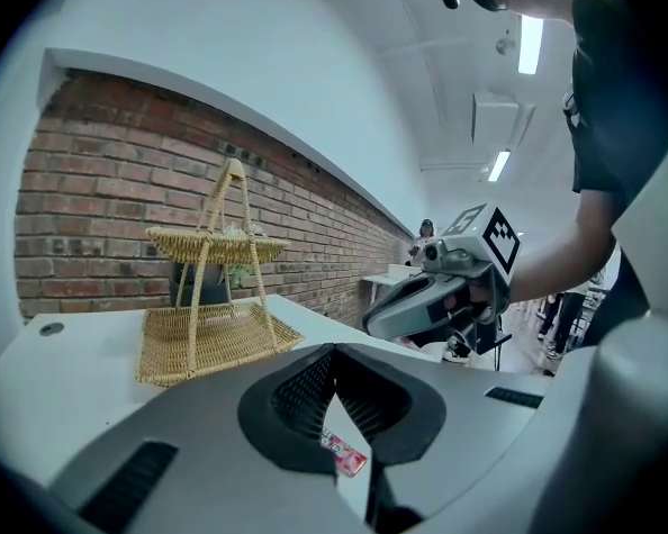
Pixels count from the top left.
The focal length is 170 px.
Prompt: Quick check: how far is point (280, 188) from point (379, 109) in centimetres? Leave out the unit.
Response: 132.1

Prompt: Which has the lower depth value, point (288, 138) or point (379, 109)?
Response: point (288, 138)

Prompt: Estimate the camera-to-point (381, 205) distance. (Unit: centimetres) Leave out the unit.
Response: 143.5

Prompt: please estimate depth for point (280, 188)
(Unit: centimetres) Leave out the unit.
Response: 74.4

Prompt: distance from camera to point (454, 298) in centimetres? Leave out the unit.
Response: 14.1

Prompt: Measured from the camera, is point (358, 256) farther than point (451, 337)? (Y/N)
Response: Y

